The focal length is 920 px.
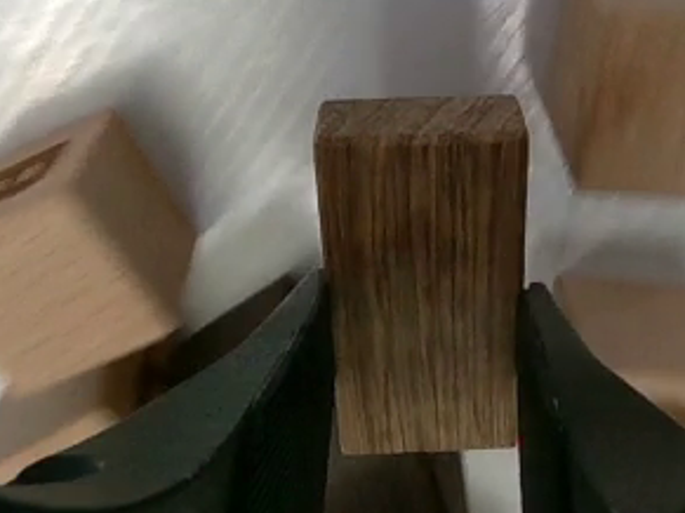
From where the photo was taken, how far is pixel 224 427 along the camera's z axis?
0.090 metres

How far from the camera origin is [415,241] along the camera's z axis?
135 mm

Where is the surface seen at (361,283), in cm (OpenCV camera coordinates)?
(0.3, 0.4, 13.9)

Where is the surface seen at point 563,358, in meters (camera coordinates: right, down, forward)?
(0.026, 0.012, 0.107)

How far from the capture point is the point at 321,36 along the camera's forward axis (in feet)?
0.538

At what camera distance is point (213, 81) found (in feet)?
0.556

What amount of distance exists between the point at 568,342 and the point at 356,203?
3.7 cm

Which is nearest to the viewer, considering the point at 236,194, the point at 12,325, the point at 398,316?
the point at 398,316

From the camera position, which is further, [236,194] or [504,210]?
[236,194]

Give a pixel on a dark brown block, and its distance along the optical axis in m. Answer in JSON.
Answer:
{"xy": [417, 243], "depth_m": 0.136}

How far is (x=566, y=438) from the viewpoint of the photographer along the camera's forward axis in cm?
8.3

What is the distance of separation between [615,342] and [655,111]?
49mm

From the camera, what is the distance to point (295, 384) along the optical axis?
0.345 ft

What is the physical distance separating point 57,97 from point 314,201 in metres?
0.050

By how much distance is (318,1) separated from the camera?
0.527ft

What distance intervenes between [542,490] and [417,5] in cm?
13.8

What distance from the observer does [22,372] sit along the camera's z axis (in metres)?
0.166

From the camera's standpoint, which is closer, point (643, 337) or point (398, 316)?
point (398, 316)
